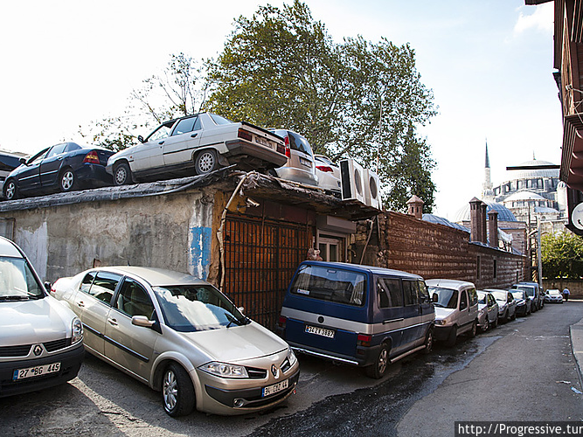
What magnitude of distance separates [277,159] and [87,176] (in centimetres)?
520

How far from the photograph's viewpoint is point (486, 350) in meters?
10.6

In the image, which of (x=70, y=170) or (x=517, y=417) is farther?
(x=70, y=170)

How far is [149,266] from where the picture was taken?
28.5ft

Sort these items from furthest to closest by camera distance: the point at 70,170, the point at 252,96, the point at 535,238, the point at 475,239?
the point at 535,238, the point at 475,239, the point at 252,96, the point at 70,170

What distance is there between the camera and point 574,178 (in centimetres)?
1316

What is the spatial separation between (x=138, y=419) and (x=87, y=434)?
584 mm

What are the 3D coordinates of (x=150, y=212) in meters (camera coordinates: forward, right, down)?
(8.72, -2.76, -0.11)

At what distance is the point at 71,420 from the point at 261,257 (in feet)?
17.6

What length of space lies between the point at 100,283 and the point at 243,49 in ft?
63.2

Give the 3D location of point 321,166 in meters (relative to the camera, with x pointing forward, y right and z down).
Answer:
(12.39, 0.84, -1.46)

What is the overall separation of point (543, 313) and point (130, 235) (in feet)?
80.7

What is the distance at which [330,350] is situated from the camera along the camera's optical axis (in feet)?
23.1

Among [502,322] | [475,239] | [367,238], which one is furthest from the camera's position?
[475,239]

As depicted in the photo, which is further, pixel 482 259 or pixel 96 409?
pixel 482 259

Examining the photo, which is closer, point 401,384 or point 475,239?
point 401,384

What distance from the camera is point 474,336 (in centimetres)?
1259

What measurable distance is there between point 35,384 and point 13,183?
10.0 m

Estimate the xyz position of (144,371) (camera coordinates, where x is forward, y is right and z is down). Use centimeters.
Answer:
(541, -178, 186)

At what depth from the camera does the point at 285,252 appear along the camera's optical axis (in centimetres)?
1044

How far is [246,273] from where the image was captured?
9.14 metres

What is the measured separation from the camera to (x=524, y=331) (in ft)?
48.9

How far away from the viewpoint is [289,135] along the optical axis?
1092 cm
